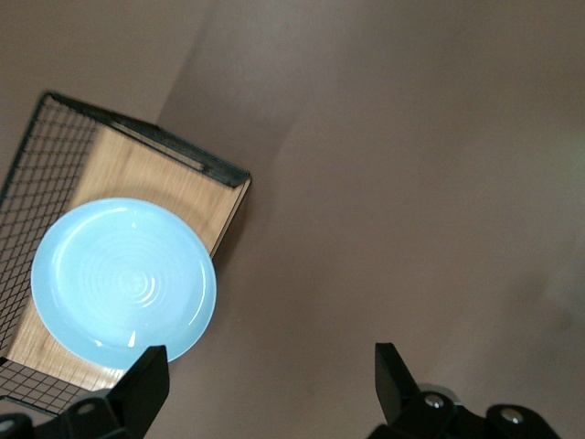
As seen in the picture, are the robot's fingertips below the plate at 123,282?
yes
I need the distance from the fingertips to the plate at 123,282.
26.3 cm
